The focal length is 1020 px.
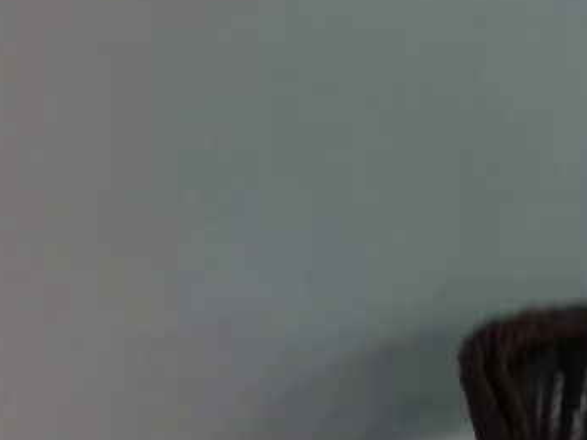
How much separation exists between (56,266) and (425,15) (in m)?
0.136

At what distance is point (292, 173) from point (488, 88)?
7.6 cm

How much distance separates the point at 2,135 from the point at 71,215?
0.118 feet

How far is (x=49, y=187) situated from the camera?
29.2cm

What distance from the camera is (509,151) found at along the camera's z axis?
37.5 cm

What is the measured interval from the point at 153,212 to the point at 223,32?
0.205ft

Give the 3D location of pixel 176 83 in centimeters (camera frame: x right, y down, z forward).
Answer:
(-3.3, -3.9, 29.0)

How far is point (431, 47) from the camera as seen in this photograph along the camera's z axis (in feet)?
1.068

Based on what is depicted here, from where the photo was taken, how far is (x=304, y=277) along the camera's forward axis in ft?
1.200

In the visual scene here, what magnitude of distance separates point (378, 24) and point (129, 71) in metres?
0.078

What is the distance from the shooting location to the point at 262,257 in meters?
0.349

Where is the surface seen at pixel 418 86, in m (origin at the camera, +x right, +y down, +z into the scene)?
(0.041, -0.044, 0.333)

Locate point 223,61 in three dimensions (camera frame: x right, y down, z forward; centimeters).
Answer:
(-2.0, -4.6, 29.2)

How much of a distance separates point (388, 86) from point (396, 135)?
0.070ft

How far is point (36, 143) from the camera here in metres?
0.282

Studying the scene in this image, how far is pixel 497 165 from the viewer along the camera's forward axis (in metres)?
0.376

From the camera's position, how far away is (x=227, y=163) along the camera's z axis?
0.317m

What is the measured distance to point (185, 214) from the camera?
1.055 ft
